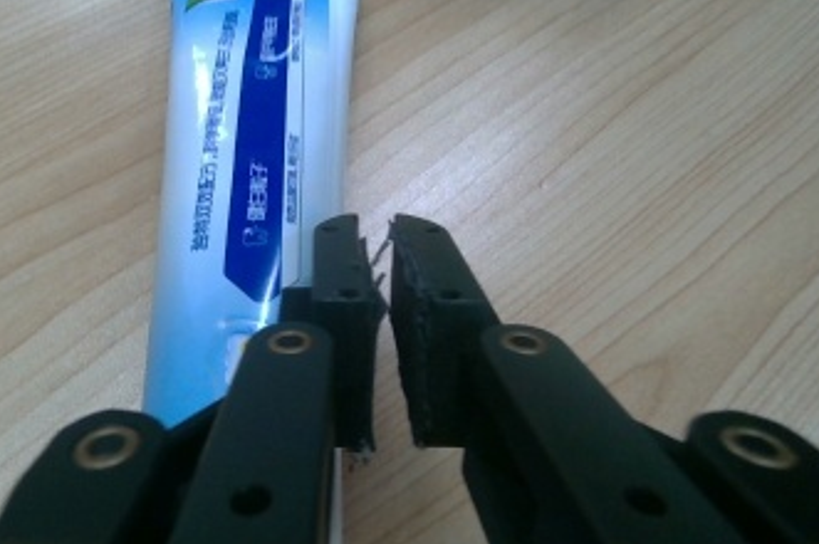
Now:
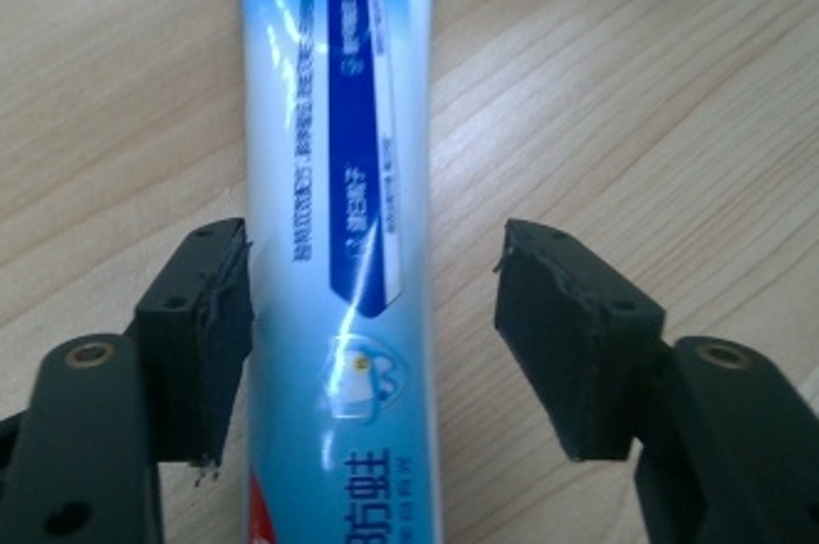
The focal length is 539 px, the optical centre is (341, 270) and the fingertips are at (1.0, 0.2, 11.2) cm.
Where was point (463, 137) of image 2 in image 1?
[392, 144]
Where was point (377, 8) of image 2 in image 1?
[297, 22]
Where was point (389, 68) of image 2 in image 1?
[303, 73]
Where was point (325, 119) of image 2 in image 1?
[235, 119]
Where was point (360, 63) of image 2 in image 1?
[273, 68]
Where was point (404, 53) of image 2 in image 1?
[320, 60]
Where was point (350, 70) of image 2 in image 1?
[263, 75]
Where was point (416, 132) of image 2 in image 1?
[328, 131]
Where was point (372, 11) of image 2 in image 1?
[292, 24]
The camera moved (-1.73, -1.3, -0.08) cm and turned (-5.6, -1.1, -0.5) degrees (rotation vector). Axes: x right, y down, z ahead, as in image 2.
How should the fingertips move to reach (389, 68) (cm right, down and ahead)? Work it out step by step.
Same point in image 1: (303, 73)
Lens distortion: small
Without the rotation = (303, 73) rotated by (5.6, 1.1, 0.5) degrees = (314, 11)
Parallax in x = 314 - 389 = -75 px
Pixels from centre = 314 - 341 = -27 px
Depth = (focal length * move right - pixels from centre * move ahead) / parallax = (539 * (-1.73) - (-27) * (-0.08)) / (-75) = (-932.47 - 2.16) / (-75) = -934.63 / (-75) = 12.5 cm
Right of the camera = (x - centre x) * depth / focal length = (389 - 341) * 12.5 / 539 = 1.1 cm
Down from the camera = (y - centre y) * depth / focal length = (68 - 270) * 12.5 / 539 = -4.7 cm
From the fingertips = (right, down, depth) - fingertips = (1.1, -4.7, 12.5) - (1.0, 0.2, 11.2) = (0.1, -4.9, 1.3) cm
Would closing now pinch that exact spot? no
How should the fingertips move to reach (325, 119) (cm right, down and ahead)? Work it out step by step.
Same point in image 1: (235, 119)
Lens distortion: small
Without the rotation = (235, 119) rotated by (5.6, 1.1, 0.5) degrees = (244, 60)
Parallax in x = 244 - 325 = -81 px
Pixels from centre = 244 - 341 = -97 px
Depth = (focal length * move right - pixels from centre * move ahead) / parallax = (539 * (-1.73) - (-97) * (-0.08)) / (-81) = (-932.47 - 7.76) / (-81) = -940.23 / (-81) = 11.6 cm
Right of the camera = (x - centre x) * depth / focal length = (325 - 341) * 11.6 / 539 = -0.3 cm
Down from the camera = (y - centre y) * depth / focal length = (119 - 270) * 11.6 / 539 = -3.2 cm
From the fingertips = (right, down, depth) - fingertips = (-0.3, -3.2, 11.6) - (1.0, 0.2, 11.2) = (-1.3, -3.4, 0.4) cm
Would closing now pinch that exact spot? no
